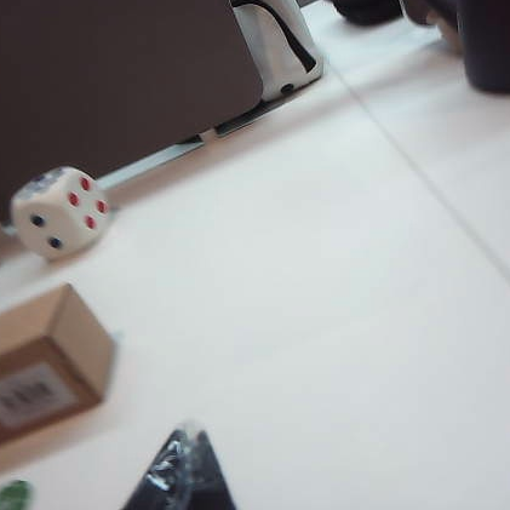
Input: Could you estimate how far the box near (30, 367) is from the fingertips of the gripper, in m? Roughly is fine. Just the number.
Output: 0.31
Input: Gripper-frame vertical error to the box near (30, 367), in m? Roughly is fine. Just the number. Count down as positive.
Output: 0.20
